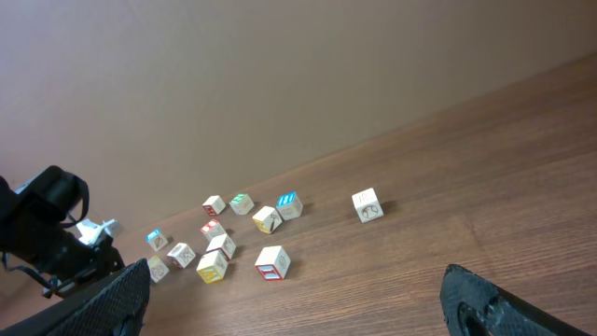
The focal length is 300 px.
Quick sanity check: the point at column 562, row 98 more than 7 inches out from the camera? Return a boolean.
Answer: true
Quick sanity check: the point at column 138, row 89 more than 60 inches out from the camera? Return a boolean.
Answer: false
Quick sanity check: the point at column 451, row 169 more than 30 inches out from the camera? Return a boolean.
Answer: false
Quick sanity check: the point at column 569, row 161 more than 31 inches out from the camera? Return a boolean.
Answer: false
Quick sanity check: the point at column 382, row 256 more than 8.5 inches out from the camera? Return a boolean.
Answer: true
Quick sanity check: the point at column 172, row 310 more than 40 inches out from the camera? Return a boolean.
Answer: false
